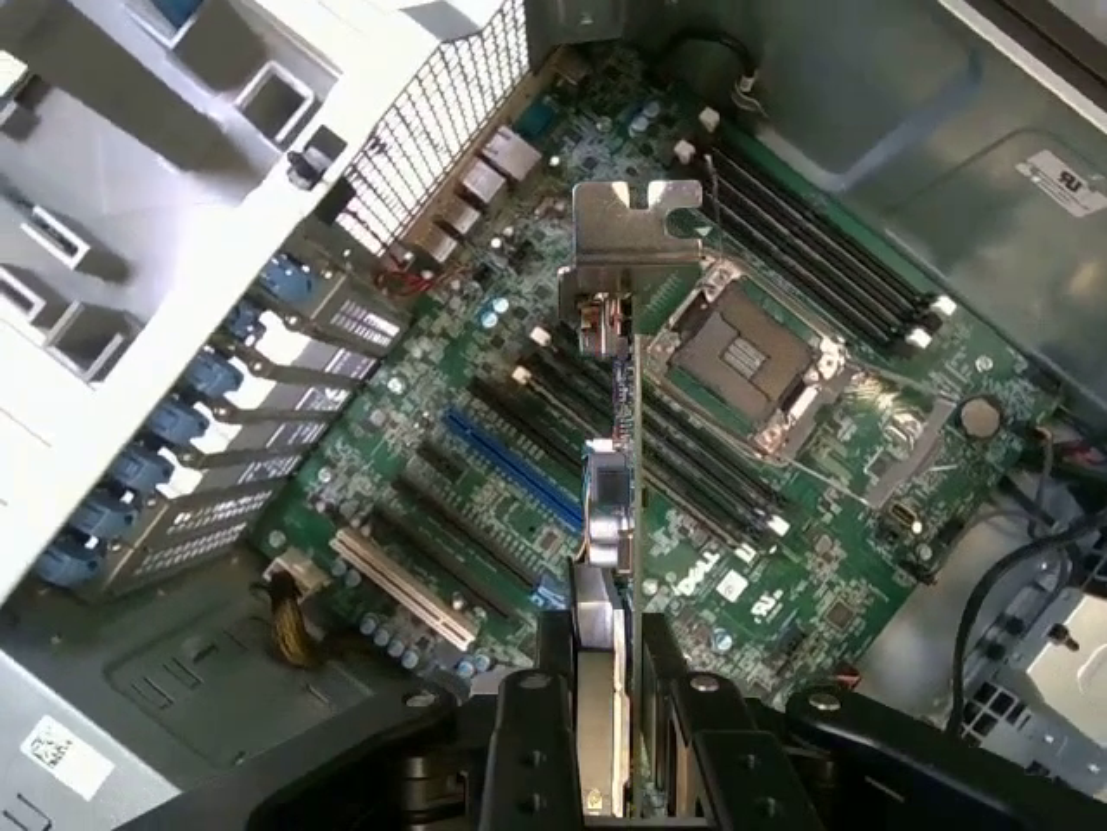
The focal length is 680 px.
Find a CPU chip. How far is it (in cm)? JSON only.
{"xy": [744, 355], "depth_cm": 34.2}
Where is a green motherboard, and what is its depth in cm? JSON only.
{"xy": [452, 463], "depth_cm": 33.7}
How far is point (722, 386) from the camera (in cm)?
34.1
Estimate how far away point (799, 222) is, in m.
0.340
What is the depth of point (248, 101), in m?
0.325
